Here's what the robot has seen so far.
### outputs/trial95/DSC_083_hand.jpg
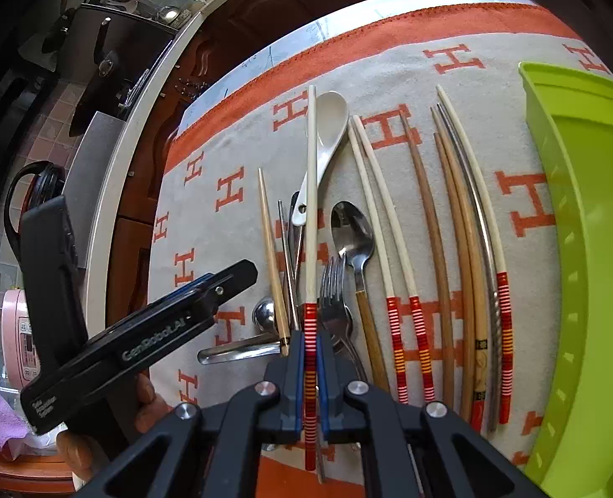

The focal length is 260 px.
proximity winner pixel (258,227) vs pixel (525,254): Pixel (525,254)
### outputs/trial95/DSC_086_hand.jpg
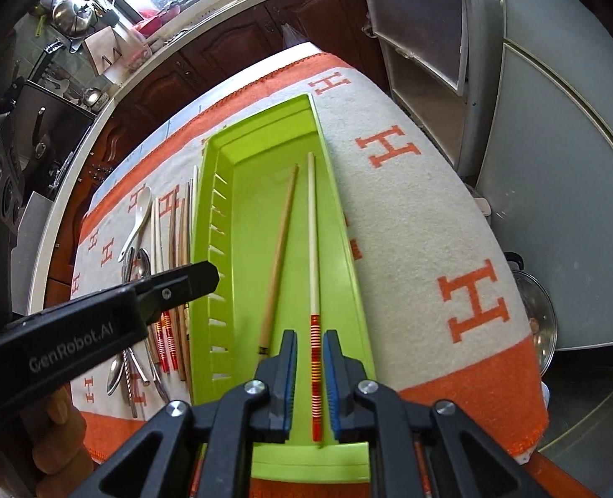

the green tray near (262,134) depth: 247 millimetres
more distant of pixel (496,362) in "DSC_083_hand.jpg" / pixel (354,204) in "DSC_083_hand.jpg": Pixel (354,204) in "DSC_083_hand.jpg"
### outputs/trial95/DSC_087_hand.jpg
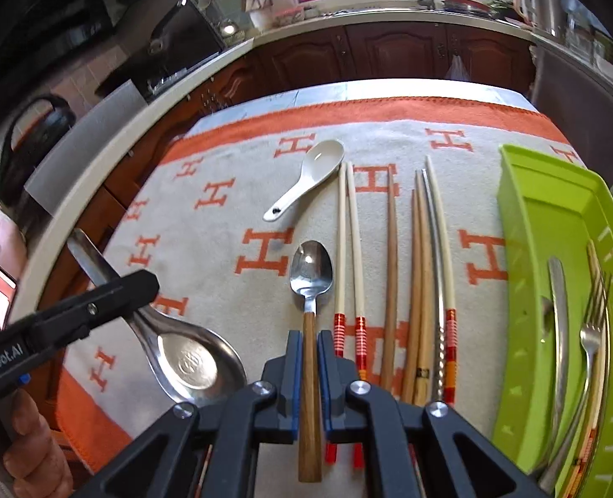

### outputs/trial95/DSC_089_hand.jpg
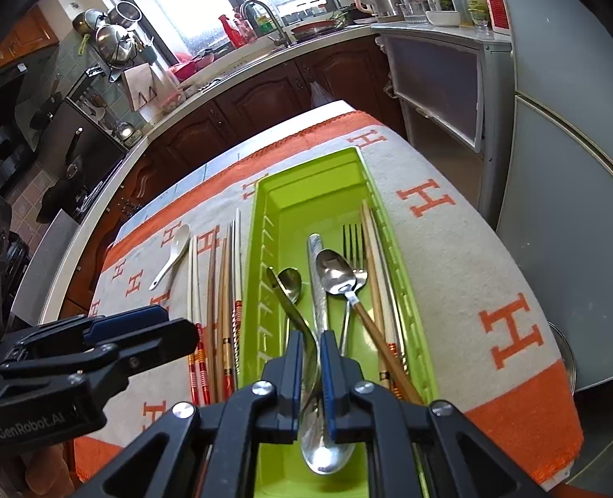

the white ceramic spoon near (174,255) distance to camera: 342 millimetres
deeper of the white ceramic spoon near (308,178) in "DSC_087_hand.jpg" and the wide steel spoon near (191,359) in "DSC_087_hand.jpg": The white ceramic spoon
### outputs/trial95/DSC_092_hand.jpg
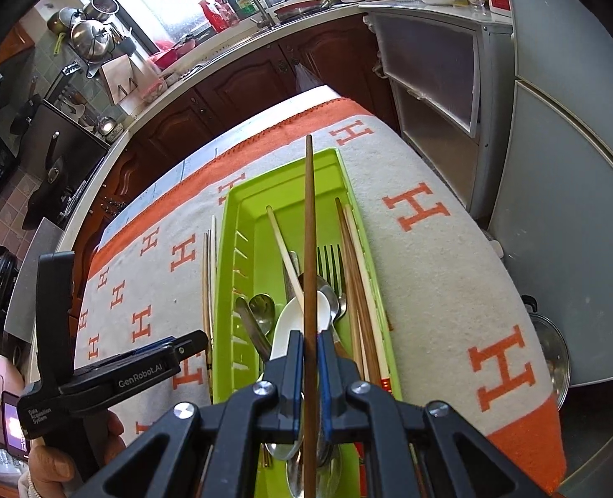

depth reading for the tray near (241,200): 257 millimetres
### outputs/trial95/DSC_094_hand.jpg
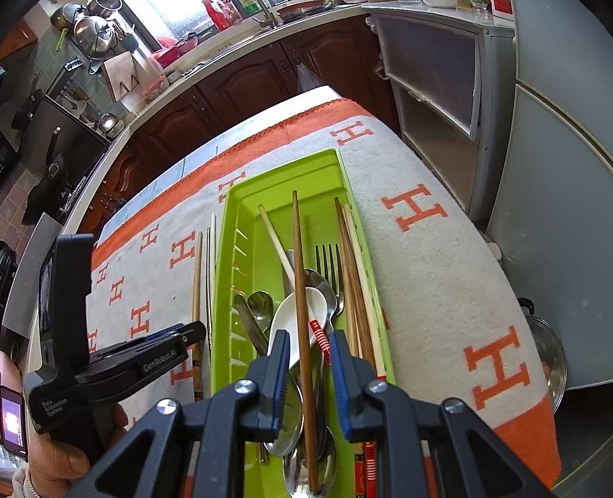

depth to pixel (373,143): 279 millimetres
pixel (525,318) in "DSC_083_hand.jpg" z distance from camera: 101 millimetres
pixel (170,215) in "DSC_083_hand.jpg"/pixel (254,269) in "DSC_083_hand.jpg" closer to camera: Pixel (254,269) in "DSC_083_hand.jpg"
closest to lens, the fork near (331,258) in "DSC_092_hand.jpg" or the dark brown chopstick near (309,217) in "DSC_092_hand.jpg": The dark brown chopstick
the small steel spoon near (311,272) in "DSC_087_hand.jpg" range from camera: 162 millimetres
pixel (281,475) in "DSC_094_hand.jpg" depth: 131 millimetres
